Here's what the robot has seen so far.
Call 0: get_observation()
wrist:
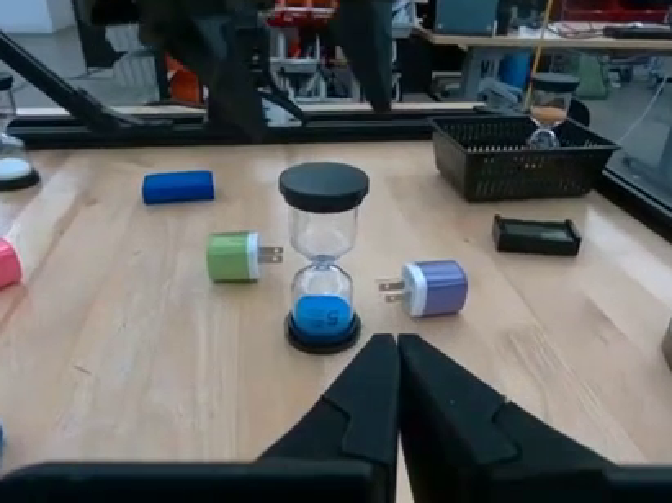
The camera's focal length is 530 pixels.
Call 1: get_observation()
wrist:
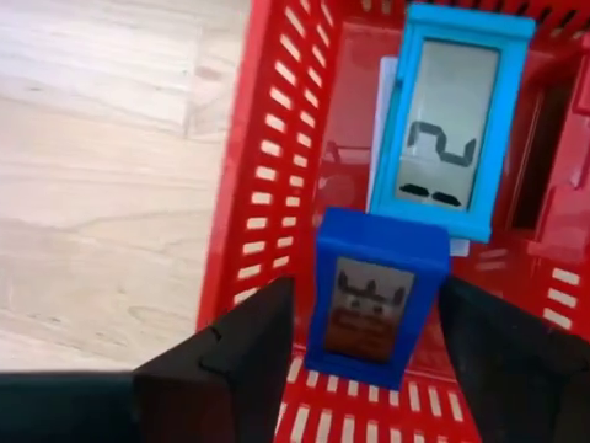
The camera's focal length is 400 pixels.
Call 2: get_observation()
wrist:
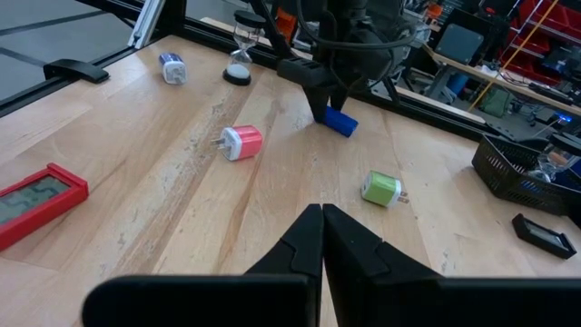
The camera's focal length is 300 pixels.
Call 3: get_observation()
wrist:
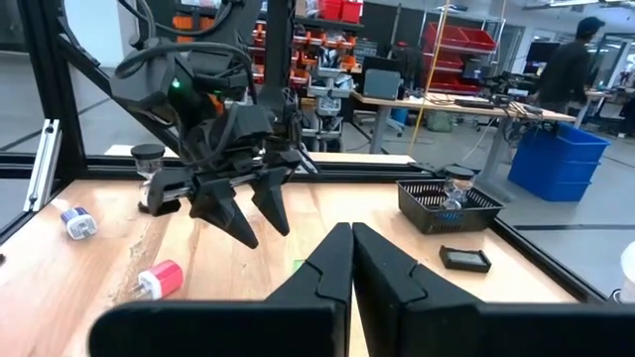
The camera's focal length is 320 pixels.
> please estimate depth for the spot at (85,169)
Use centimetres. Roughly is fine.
Depth: 57 centimeters.
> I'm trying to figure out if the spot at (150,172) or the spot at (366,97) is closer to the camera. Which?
The spot at (150,172) is nearer the lens.
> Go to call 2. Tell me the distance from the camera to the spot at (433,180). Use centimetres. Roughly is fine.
Close to 42 centimeters.
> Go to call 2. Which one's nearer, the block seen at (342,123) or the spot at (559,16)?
The block seen at (342,123), by the look of it.
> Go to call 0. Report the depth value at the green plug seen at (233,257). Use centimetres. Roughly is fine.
Estimated at 36 centimeters.
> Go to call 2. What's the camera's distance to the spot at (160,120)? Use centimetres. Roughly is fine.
It's about 33 centimeters away.
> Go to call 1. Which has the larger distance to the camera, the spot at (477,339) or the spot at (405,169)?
The spot at (405,169) is farther.
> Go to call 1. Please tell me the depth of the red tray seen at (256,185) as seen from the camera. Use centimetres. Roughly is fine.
Somewhere near 11 centimeters.
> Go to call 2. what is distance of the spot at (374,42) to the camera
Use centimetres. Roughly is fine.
It's about 35 centimeters away.
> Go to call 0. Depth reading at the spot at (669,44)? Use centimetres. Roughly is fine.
220 centimeters.
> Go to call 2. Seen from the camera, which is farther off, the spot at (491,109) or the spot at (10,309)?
the spot at (491,109)
